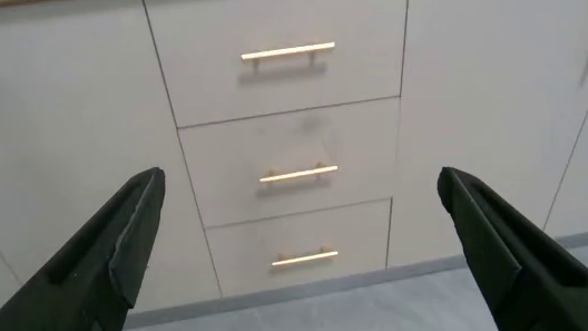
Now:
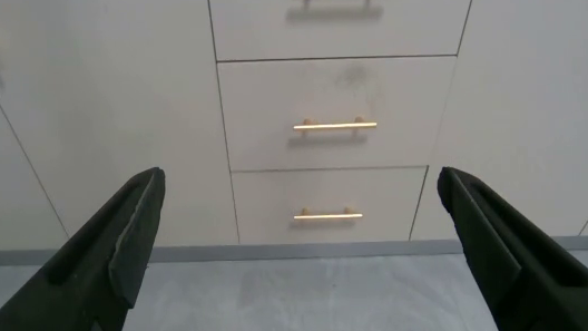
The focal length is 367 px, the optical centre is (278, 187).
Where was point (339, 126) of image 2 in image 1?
[302, 173]
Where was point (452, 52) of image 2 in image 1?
[396, 94]
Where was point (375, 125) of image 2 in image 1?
[337, 168]
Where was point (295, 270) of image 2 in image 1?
[281, 314]
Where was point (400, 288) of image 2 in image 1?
[385, 316]
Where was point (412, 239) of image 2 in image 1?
[389, 266]
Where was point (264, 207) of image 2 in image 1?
[242, 258]
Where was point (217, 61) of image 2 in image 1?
[178, 128]
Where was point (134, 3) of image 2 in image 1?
[90, 86]
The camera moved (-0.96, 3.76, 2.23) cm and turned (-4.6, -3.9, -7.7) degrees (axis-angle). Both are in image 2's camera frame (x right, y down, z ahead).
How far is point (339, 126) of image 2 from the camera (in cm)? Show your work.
In image 1: (302, 173)
Lens distortion: small
Corrected for the turn = (302, 173) rotated by (4.6, 3.9, 7.7) degrees = (331, 148)
Parallax in y = 148 - 126 = 22 px
Pixels from centre = 148 - 187 = -39 px
Depth = (focal length * move down - pixels from centre * move ahead) / parallax = (367 * 3.76 - (-39) * 2.23) / 22 = (1379.92 - (-86.97)) / 22 = 1466.89 / 22 = 66.7 cm
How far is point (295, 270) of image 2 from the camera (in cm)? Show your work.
In image 1: (281, 314)
Lens distortion: small
Corrected for the turn = (281, 314) rotated by (4.6, 3.9, 7.7) degrees = (291, 283)
Parallax in y = 283 - 270 = 13 px
Pixels from centre = 283 - 187 = 96 px
Depth = (focal length * move down - pixels from centre * move ahead) / parallax = (367 * 3.76 - 96 * 2.23) / 13 = (1379.92 - 214.08) / 13 = 1165.84 / 13 = 89.7 cm
